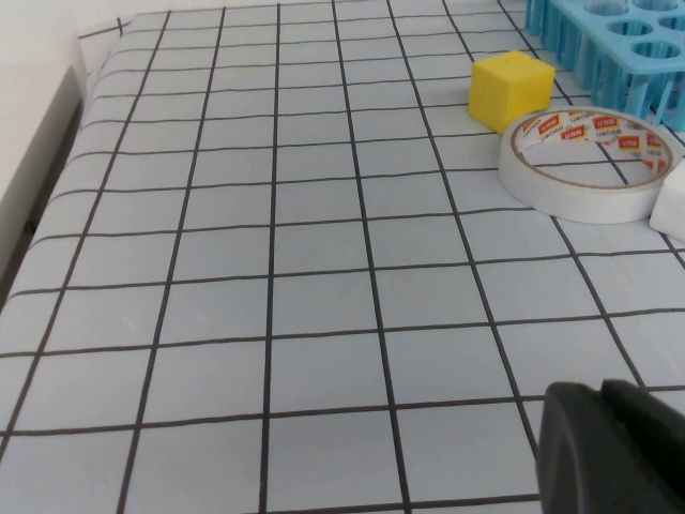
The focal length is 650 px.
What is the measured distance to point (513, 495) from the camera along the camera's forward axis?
22.6 cm

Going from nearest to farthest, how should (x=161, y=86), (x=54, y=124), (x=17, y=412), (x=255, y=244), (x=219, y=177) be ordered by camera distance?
1. (x=17, y=412)
2. (x=255, y=244)
3. (x=219, y=177)
4. (x=161, y=86)
5. (x=54, y=124)

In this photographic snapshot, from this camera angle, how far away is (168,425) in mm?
253

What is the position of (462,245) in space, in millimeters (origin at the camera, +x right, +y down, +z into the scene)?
(60, -10, 334)

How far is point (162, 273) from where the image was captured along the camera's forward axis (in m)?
0.323

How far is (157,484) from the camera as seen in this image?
0.233 m

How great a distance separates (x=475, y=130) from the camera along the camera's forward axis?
1.394ft

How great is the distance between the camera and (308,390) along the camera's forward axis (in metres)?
0.264

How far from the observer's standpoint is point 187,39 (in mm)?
565

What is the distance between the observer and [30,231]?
0.489 m

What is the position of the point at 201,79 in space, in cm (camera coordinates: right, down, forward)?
(-11.0, -14.1, 49.9)

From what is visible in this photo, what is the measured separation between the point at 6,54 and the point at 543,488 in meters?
0.678

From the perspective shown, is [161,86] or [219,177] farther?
[161,86]

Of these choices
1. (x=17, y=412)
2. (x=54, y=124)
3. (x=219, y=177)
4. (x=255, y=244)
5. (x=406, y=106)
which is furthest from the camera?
(x=54, y=124)

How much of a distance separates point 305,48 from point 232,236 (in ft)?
0.843

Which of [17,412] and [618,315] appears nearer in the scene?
[17,412]

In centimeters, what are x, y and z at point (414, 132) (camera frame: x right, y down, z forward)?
(4.5, -8.7, 42.7)

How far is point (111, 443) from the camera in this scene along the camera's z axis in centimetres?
24.7

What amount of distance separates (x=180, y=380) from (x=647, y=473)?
21.7 centimetres

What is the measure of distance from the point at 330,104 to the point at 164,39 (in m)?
0.197

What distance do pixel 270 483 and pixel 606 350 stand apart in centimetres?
14.9

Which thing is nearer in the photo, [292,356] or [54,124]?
[292,356]

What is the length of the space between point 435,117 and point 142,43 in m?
0.276
